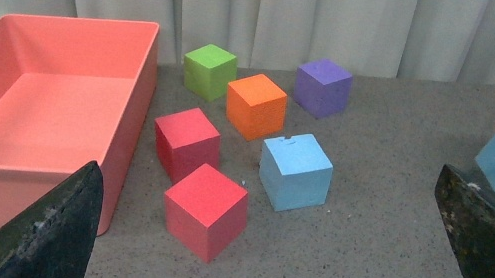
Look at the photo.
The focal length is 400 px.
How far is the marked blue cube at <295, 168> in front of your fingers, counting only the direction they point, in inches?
About 10 in.
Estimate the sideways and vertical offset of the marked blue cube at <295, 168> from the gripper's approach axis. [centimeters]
Right: 6 cm, down: 20 cm.
